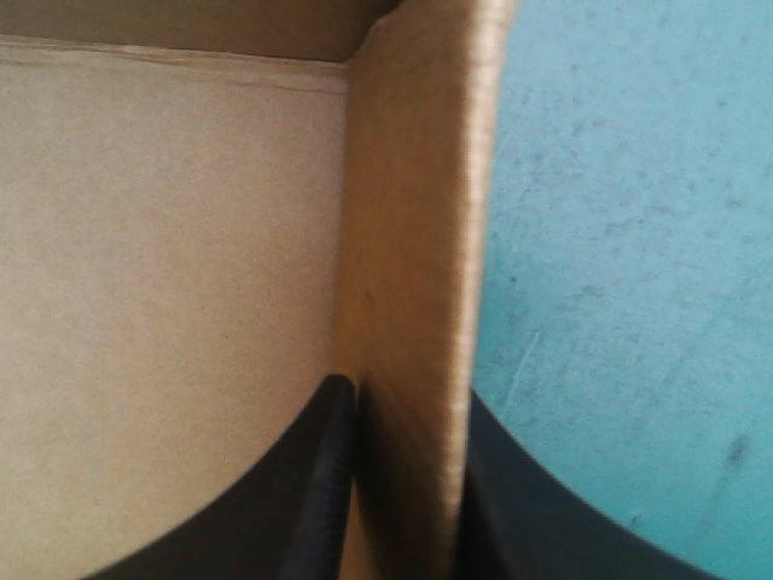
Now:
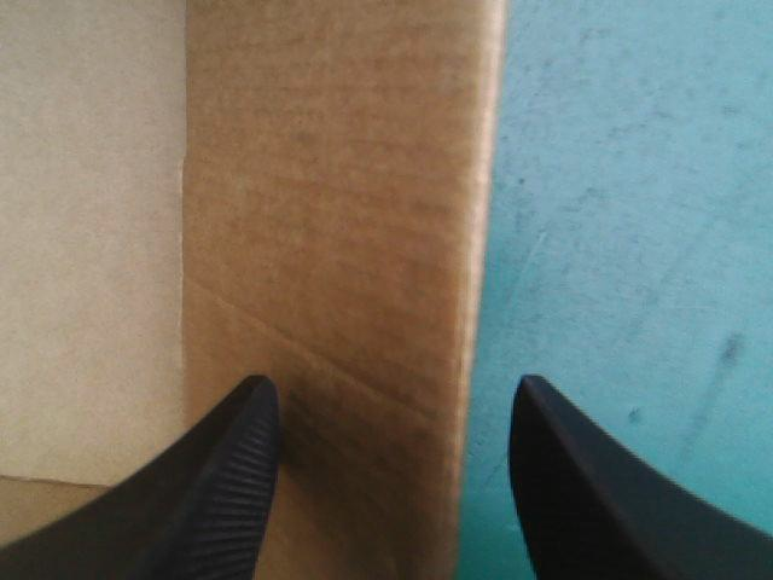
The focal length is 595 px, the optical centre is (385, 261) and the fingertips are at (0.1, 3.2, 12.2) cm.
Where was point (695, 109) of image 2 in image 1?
[696, 203]
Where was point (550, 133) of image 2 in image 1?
[542, 230]
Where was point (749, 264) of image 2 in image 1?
[756, 363]
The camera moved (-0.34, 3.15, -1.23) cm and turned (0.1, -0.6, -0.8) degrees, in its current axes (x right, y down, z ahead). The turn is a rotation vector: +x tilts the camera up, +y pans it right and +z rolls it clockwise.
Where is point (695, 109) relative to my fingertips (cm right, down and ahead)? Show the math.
In image 1: (696, 203)
Lens distortion: small
With the camera's turn undone = (696, 203) rotated by (-0.1, 0.6, 0.8) degrees = (705, 208)
Shift in y = 208 - 109 = 99 px
Pixels from centre = 208 - 261 = -53 px
Depth = (focal length × move down - pixels from centre × move ahead) / shift = (595 × 3.15 - (-53) × (-1.23)) / 99 = (1874.25 - 65.19) / 99 = 1809.06 / 99 = 18.3 cm
Right of the camera = (x - centre x) × depth / focal length = (695 - 385) × 18.3 / 595 = 9.5 cm
Down from the camera = (y - centre y) × depth / focal length = (109 - 261) × 18.3 / 595 = -4.7 cm
Offset = (right, down, depth) - fingertips = (9.5, -4.7, 18.3) - (0.1, 3.2, 12.2) = (9.4, -7.9, 6.1) cm
Between the fingers? no
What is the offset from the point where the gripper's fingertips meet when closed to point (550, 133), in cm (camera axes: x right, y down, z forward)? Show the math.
In image 1: (542, 230)
Lens distortion: small
With the camera's turn undone = (542, 230) rotated by (-0.1, 0.6, 0.8) degrees = (549, 233)
Shift in y = 233 - 133 = 100 px
Pixels from centre = 233 - 261 = -28 px
Depth = (focal length × move down - pixels from centre × move ahead) / shift = (595 × 3.15 - (-28) × (-1.23)) / 100 = (1874.25 - 34.44) / 100 = 1839.81 / 100 = 18.4 cm
Right of the camera = (x - centre x) × depth / focal length = (550 - 385) × 18.4 / 595 = 5.1 cm
Down from the camera = (y - centre y) × depth / focal length = (133 - 261) × 18.4 / 595 = -4.0 cm
Offset = (right, down, depth) - fingertips = (5.1, -4.0, 18.4) - (0.1, 3.2, 12.2) = (5.0, -7.2, 6.2) cm
Between the fingers? no
